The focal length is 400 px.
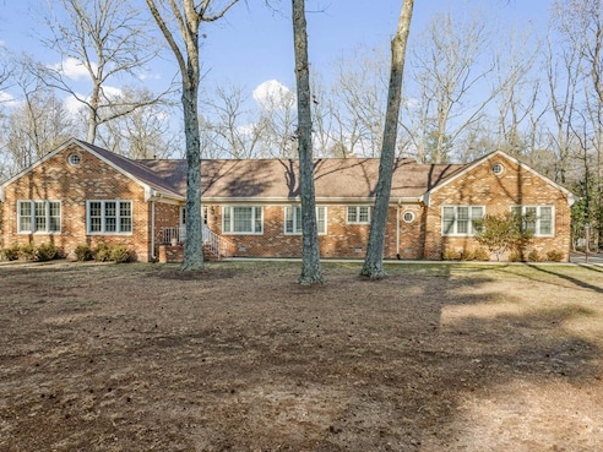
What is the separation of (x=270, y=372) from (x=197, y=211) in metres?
9.66

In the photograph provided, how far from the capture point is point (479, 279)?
11624 mm

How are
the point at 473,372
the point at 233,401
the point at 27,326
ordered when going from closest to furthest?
the point at 233,401
the point at 473,372
the point at 27,326

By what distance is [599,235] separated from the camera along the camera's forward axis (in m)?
25.4

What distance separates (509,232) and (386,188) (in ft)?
29.7

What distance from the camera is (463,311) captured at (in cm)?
729

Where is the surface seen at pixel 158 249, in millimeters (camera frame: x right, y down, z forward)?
(-5920, 972, 16498)

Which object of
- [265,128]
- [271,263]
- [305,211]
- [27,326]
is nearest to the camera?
[27,326]

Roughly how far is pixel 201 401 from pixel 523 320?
18.4 feet

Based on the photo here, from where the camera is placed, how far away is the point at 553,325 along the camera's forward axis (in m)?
6.41

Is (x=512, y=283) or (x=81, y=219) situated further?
(x=81, y=219)

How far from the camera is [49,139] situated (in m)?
37.1

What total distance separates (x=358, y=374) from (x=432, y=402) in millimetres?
837

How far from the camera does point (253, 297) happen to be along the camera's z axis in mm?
8472

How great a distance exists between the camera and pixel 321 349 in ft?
16.2

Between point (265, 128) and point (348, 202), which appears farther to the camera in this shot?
point (265, 128)

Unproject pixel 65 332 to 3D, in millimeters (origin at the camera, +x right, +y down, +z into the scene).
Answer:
(-3334, 1508, 5569)

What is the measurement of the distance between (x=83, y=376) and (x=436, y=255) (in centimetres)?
1675

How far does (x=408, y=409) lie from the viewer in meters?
3.34

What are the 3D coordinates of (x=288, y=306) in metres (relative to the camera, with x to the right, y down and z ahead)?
(-0.25, 1.53, 7.54)

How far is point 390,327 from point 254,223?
13.9 metres

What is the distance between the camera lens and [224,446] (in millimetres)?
2702
